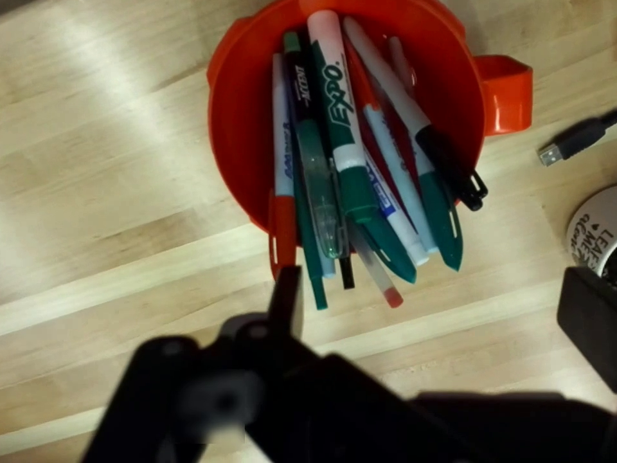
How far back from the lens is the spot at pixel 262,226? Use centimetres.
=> 25.9
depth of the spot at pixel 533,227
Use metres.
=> 0.342
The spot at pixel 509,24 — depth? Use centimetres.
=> 27.5
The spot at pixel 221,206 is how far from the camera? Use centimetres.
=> 34.5
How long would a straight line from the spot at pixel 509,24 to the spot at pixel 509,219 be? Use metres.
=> 0.135
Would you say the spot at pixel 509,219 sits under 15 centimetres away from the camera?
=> no
